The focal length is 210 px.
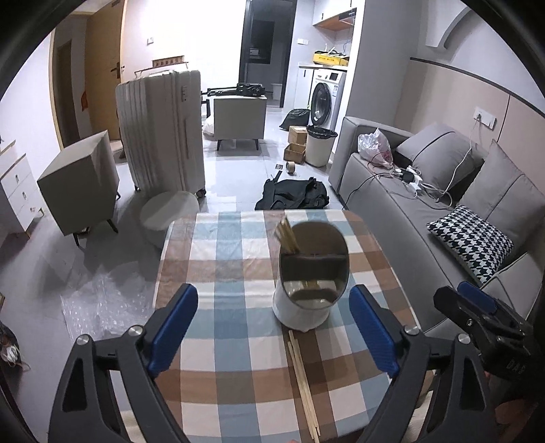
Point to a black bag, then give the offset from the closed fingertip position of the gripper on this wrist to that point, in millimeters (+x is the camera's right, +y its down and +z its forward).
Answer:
(296,194), offset (135, -248, 1026)

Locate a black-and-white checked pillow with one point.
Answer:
(473,238)

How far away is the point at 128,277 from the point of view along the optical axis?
0.748 metres

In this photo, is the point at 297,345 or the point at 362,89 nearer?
the point at 297,345

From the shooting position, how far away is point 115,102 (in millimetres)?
1652

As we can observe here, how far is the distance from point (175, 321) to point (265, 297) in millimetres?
348

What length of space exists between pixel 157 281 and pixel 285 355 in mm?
309

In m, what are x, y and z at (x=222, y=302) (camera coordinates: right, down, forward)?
(-0.101, 0.141, 0.399)

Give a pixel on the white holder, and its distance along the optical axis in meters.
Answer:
(306,290), 0.314 meters

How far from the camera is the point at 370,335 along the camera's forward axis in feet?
0.274

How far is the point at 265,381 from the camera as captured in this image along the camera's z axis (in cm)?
29.4

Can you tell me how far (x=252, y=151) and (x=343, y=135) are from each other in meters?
0.877

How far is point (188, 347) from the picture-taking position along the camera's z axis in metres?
0.321

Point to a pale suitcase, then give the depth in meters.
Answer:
(159, 129), 0.727 meters

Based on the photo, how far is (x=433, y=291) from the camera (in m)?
0.534

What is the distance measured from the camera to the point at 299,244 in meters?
0.327

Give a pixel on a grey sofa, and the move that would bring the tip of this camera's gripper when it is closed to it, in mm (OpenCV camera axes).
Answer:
(391, 204), offset (502, -154, 647)

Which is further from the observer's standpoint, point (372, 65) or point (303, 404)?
point (372, 65)

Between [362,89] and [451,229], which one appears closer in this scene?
[451,229]

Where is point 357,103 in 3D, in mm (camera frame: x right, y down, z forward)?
(691, -1051, 1368)

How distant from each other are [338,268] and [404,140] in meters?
1.212

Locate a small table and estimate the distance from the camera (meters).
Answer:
(218, 245), 0.503 meters

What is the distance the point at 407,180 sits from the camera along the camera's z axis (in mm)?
866
